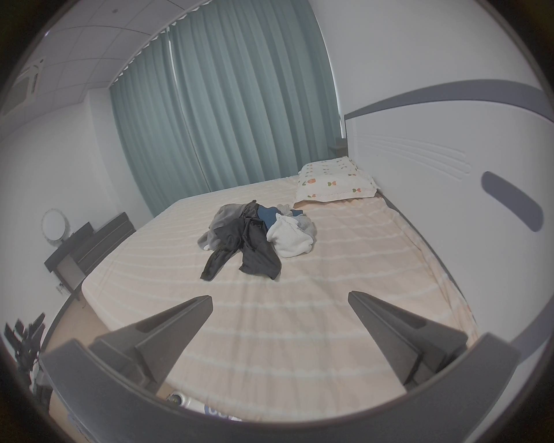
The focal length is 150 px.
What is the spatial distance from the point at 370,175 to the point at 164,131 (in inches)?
94.80

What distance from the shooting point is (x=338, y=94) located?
103.5cm

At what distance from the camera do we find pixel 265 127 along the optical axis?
4.619 ft

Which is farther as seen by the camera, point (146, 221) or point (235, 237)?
point (146, 221)

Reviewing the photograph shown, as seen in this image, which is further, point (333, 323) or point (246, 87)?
point (246, 87)

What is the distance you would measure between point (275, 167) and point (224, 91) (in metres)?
1.024

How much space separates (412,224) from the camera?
398mm

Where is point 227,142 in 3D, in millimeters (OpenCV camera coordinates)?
(-564, -918, 1543)

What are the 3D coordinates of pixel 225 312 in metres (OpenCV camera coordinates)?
(-0.134, 0.239, 0.348)

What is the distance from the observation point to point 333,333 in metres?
0.250

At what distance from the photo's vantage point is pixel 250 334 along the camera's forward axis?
0.287m

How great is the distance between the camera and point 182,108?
134.8 cm

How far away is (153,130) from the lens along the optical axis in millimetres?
1541

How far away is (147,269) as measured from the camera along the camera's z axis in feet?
1.878

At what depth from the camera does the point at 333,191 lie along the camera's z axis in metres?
0.704

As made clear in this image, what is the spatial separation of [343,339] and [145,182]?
321.2 cm

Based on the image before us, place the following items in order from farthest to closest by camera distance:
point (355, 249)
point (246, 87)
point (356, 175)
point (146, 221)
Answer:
point (146, 221) > point (246, 87) > point (356, 175) > point (355, 249)

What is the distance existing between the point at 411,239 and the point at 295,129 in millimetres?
1453

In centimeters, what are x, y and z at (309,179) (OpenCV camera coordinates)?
(18.4, -23.3, 79.6)

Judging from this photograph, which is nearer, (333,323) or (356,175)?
(333,323)

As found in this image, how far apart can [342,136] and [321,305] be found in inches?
61.49

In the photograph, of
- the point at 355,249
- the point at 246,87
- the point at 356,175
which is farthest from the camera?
the point at 246,87

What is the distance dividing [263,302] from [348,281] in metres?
0.226
